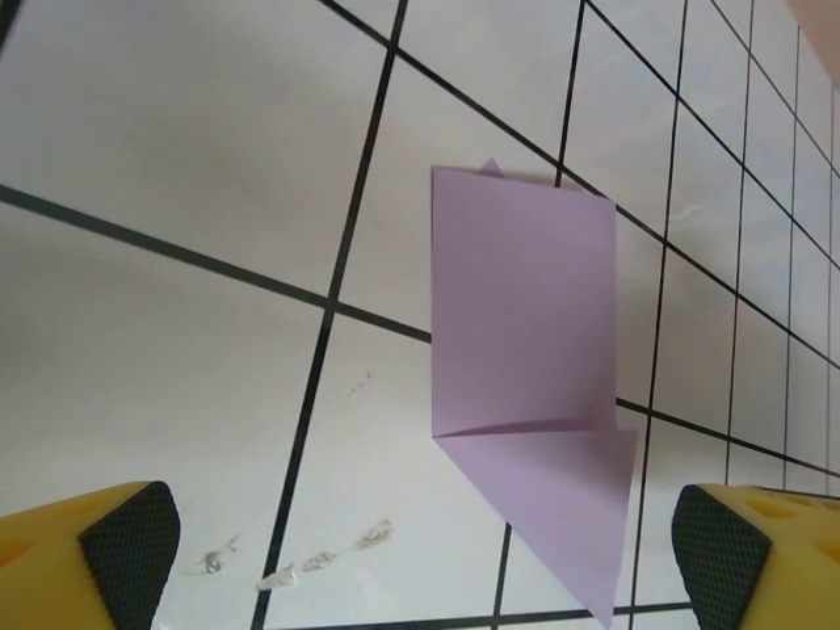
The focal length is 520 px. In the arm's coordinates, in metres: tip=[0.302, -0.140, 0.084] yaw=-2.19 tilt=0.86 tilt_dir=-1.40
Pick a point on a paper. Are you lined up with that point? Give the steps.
Paper: at (523, 252)
Where the gripper would land if it went straight down: (262, 456)
Error right in the image ≈ 0.113 m
Error up in the image ≈ 0.077 m
Image right, in the arm's axes = (cos(yaw), sin(yaw)) = (cos(-2.19), sin(-2.19)) = (-0.580, -0.814)
Image up, in the arm's axes = (-sin(yaw), cos(yaw)) = (0.814, -0.580)
Move = error right * image right + error up * image up = 0.113 * (-0.580, -0.814) + 0.077 * (0.814, -0.580) = (-0.003, -0.137) m
Target = tip + move = (0.302, -0.140) + (-0.003, -0.137) = (0.299, -0.277) m
Length of the move = sqrt((-0.003)^2 + (-0.137)^2) = 0.137 m
Lined up (within 0.02 m)? 0.137 >= 0.02, so no
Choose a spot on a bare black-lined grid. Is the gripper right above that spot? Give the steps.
Bare black-lined grid: at (28, 202)
Where the gripper would land if it went straight down: (262, 456)
Error right in the image ≈ -0.059 m
Error up in the image ≈ 0.064 m
Image right, in the arm's axes = (cos(yaw), sin(yaw)) = (cos(-2.19), sin(-2.19)) = (-0.580, -0.814)
Image up, in the arm's axes = (-sin(yaw), cos(yaw)) = (0.814, -0.580)
Move = error right * image right + error up * image up = -0.059 * (-0.580, -0.814) + 0.064 * (0.814, -0.580) = (0.086, 0.011) m
Target = tip + move = (0.302, -0.140) + (0.086, 0.011) = (0.388, -0.129) m
Length of the move = sqrt(0.086^2 + 0.011^2) = 0.087 m
Lined up (within 0.02 m)? 0.087 >= 0.02, so no
